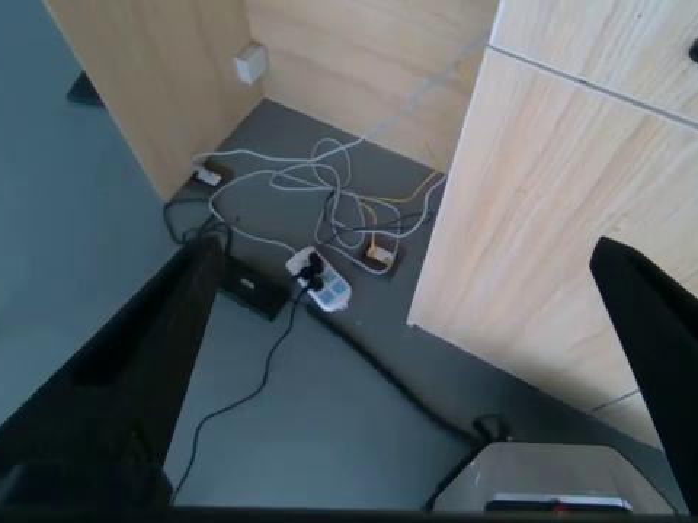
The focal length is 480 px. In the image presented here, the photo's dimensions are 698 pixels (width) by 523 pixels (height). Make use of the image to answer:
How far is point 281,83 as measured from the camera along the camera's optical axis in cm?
131.5

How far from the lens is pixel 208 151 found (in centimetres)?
129.1

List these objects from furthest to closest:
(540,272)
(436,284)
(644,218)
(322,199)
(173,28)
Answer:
(322,199) → (173,28) → (436,284) → (540,272) → (644,218)

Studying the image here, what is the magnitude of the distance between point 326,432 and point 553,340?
47.9 centimetres

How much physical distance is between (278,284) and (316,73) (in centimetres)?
53.1

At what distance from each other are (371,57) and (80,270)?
824 mm

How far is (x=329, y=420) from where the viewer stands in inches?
39.37

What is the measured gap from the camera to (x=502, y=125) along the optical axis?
52.3 cm

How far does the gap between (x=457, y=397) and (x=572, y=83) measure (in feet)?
2.395

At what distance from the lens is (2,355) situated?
1075 millimetres

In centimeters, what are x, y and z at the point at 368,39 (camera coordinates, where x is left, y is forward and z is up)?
(-4.5, 106.8, 48.1)

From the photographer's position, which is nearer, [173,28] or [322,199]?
[173,28]

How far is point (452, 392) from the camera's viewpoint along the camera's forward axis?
1.023 m

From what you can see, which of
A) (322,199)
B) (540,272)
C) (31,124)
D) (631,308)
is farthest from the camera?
(31,124)

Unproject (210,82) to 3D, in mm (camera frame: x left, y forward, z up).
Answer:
(325, 1185, 424)

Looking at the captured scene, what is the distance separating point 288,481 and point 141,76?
85.9 centimetres

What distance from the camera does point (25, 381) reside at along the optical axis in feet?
3.442

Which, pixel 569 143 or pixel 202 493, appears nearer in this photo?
pixel 569 143

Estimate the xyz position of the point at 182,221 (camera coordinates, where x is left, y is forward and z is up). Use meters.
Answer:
(0.402, 1.218, 0.096)

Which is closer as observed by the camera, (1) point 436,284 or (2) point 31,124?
(1) point 436,284

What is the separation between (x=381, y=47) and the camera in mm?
1063

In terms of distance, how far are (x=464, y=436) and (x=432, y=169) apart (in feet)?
2.181

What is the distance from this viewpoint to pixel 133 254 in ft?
3.880
